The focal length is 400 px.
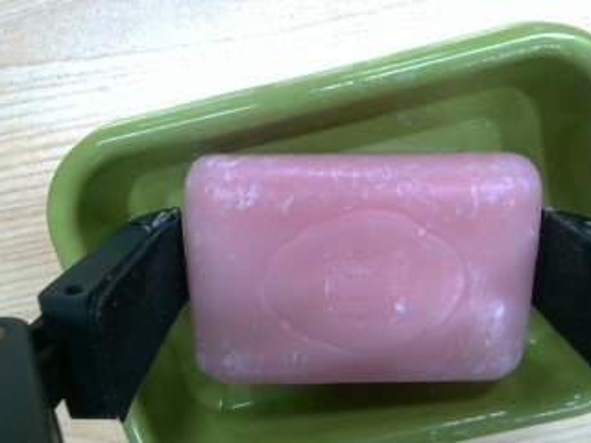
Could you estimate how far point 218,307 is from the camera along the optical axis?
78mm

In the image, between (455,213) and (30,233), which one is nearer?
(455,213)

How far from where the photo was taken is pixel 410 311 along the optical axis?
0.076m

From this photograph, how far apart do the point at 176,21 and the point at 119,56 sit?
20 mm

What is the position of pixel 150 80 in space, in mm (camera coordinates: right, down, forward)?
(-42, -41, 118)

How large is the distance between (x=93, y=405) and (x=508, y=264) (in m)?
0.077

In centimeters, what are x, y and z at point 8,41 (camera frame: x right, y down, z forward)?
(-8.2, -5.2, 11.9)

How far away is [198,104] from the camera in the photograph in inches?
3.42

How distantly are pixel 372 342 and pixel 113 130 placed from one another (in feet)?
0.228

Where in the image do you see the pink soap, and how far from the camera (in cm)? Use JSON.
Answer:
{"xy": [359, 268], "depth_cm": 7.5}

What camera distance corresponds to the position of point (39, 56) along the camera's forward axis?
0.390 feet

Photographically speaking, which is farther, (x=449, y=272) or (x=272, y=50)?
(x=272, y=50)

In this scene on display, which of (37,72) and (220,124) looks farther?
(37,72)

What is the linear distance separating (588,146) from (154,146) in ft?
0.319

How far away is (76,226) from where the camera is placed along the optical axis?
0.091 metres

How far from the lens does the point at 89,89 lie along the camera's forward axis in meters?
0.120

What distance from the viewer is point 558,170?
3.95 inches

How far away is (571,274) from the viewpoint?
74 millimetres
